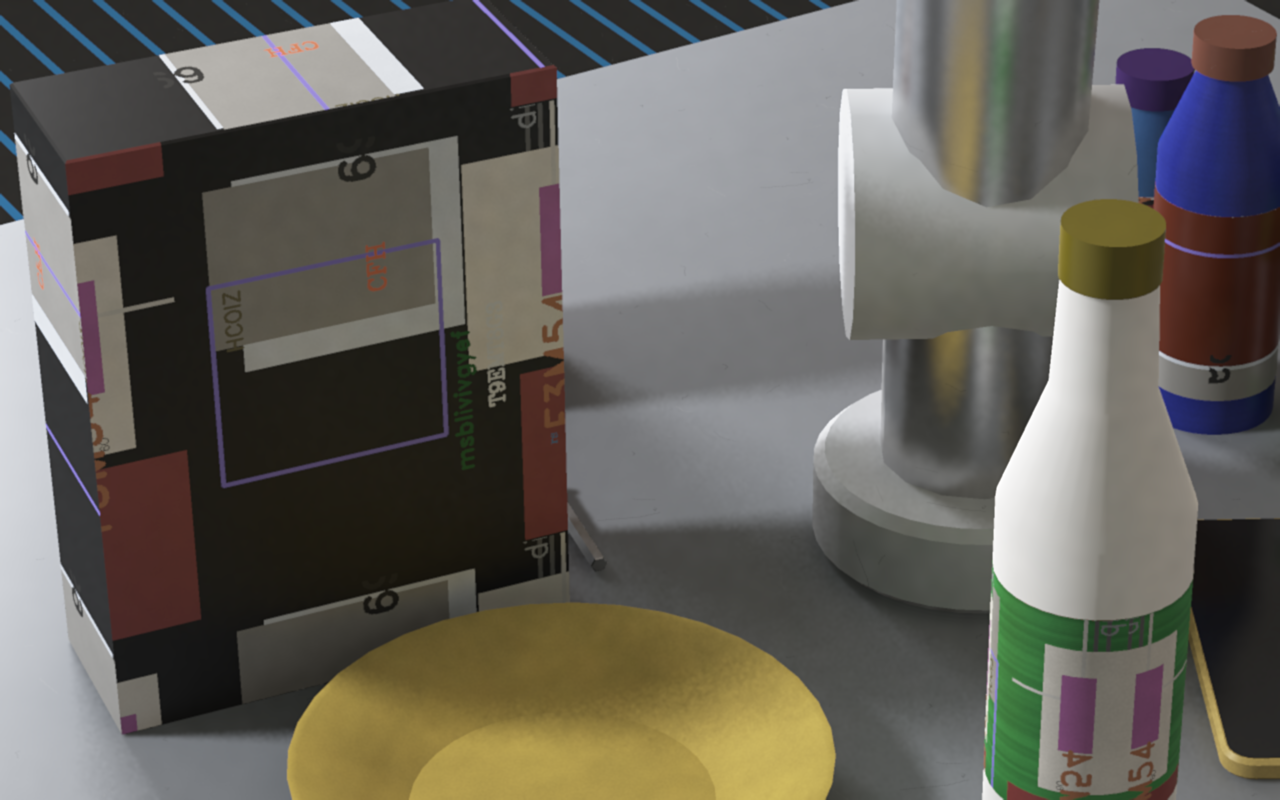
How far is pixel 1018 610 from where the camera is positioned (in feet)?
3.60

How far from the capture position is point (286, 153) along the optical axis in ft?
3.81

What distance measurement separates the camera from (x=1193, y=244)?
1.37 metres

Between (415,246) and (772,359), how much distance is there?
0.951ft

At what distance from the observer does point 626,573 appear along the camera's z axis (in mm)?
1324

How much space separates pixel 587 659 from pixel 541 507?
5.6 centimetres

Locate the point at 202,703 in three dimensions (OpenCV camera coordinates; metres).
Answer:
(-0.148, 0.102, 1.247)

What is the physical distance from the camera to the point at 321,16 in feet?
12.37

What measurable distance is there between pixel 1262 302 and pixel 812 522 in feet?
0.63

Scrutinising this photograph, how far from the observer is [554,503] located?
1.27 meters

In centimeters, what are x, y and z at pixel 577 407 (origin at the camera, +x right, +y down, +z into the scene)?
(-2.4, 0.3, 142.6)

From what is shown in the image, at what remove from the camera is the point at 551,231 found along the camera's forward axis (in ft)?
3.99

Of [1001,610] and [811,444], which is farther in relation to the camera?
[811,444]

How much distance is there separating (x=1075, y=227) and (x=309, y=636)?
1.102ft

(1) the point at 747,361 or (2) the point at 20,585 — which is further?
(1) the point at 747,361

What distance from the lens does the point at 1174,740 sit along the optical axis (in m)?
1.13

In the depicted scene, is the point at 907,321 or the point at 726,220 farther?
the point at 726,220
